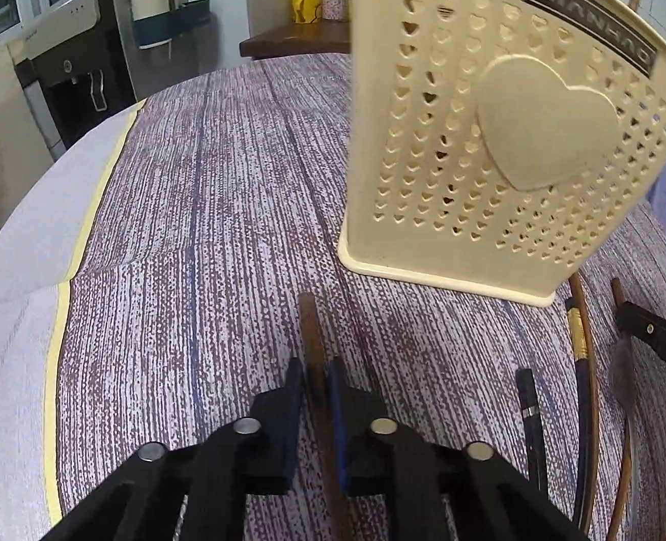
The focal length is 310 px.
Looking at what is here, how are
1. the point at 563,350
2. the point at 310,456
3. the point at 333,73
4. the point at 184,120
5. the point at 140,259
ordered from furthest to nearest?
the point at 333,73 > the point at 184,120 > the point at 140,259 > the point at 563,350 > the point at 310,456

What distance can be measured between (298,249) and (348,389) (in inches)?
3.55

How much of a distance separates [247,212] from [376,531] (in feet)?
0.577

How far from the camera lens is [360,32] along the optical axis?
0.230 ft

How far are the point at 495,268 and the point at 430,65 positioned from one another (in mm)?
102

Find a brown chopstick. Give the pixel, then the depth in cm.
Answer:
(309, 332), 13.7 cm

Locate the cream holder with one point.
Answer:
(492, 139)

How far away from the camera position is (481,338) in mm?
138

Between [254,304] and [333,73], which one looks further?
[333,73]

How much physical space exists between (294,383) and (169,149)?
23.5cm

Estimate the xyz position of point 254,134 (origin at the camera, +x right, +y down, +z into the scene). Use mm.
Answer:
(-64, -115, 239)

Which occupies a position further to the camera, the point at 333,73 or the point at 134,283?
the point at 333,73

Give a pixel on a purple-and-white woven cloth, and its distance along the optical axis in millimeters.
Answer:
(224, 190), 194 millimeters

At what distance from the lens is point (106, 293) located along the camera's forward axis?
0.142 m

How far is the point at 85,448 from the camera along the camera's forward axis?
9.2 centimetres

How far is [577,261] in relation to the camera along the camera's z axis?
120mm

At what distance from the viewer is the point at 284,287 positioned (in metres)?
0.151

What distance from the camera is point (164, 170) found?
0.209 m

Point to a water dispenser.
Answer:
(70,73)

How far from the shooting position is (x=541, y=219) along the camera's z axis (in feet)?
0.355

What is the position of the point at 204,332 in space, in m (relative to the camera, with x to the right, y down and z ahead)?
(-0.060, 0.028, 0.134)
